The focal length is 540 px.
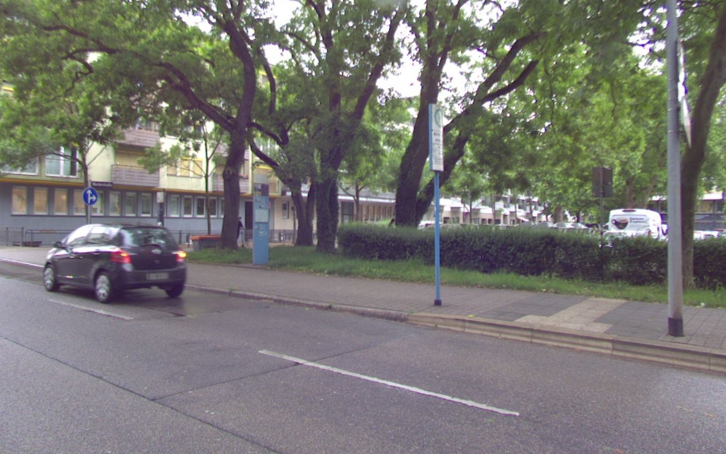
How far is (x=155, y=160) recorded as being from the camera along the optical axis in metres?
32.4

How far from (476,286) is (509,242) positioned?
9.76 feet

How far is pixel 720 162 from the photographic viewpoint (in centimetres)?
5175

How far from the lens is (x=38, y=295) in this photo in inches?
415

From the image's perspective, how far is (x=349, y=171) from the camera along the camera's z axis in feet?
87.7

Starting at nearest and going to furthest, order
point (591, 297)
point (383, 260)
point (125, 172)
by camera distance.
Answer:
point (591, 297), point (383, 260), point (125, 172)

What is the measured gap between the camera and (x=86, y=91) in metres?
22.8

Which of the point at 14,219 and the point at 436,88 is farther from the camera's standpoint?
the point at 14,219

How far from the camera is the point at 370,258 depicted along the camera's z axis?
17.1 meters

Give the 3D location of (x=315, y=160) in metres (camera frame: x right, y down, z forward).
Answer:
(-1.55, -2.11, 17.38)

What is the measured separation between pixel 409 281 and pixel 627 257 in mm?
4985

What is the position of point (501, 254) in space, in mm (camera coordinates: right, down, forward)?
(3589, 689, 14441)

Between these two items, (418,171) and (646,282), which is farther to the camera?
(418,171)

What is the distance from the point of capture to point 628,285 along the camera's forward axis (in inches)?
458

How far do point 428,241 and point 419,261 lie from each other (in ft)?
2.26

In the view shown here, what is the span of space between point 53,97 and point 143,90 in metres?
3.62

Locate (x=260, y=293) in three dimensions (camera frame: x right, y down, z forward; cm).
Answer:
(-218, 137, 1124)

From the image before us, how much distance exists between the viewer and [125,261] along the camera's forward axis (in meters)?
9.18

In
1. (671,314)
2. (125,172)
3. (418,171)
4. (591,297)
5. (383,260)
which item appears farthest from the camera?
(125,172)

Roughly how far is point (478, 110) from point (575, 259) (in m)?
6.54

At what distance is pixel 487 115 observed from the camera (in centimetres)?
2027

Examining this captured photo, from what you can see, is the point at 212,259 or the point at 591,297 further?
the point at 212,259

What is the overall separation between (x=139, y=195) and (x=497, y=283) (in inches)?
1331
